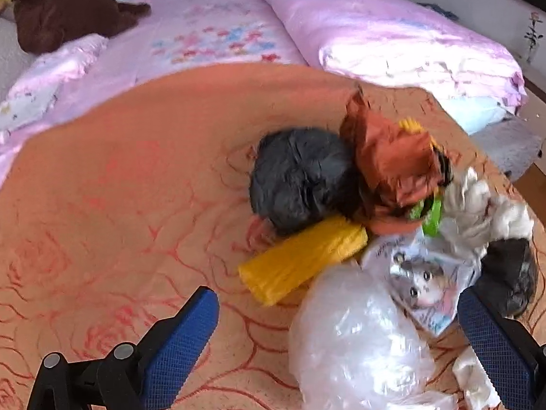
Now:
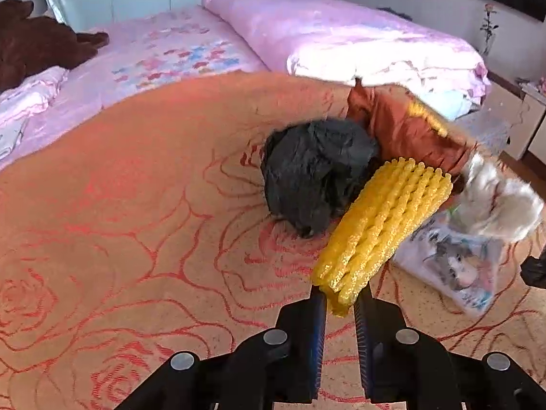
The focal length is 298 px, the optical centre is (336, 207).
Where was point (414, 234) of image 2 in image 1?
[384, 247]
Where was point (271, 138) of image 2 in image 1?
[264, 140]
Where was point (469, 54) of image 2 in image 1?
[507, 62]
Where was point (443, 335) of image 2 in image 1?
hidden
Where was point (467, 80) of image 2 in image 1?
[502, 88]
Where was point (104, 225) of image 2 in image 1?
[117, 201]
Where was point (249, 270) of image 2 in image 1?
[233, 258]
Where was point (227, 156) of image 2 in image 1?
[236, 148]
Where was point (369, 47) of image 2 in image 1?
[403, 45]
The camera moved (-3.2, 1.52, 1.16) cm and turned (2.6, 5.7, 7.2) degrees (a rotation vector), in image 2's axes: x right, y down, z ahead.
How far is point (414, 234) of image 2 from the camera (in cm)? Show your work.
Match in image 1: (384, 247)
Lens distortion: small
Without the rotation = (384, 247) rotated by (-2.6, -5.7, -7.2) degrees = (360, 256)
Parallax in x = 360 − 414 = -54 px
Pixels from centre = 360 − 336 = 24 px
Depth = (focal length × move right − pixels from centre × move ahead) ÷ parallax = (298 × (-3.2) − 24 × 1.16) ÷ (-54) = (-953.6 − 27.84) ÷ (-54) = -981.44 ÷ (-54) = 18.2 cm
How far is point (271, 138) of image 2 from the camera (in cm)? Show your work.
Match in image 1: (264, 140)
Lens distortion: small
Without the rotation = (264, 140) rotated by (-2.6, -5.7, -7.2) degrees = (225, 164)
Parallax in x = 225 − 271 = -46 px
Pixels from centre = 225 − 336 = -111 px
Depth = (focal length × move right − pixels from centre × move ahead) ÷ parallax = (298 × (-3.2) − (-111) × 1.16) ÷ (-46) = (-953.6 − (-128.76)) ÷ (-46) = -824.84 ÷ (-46) = 17.9 cm
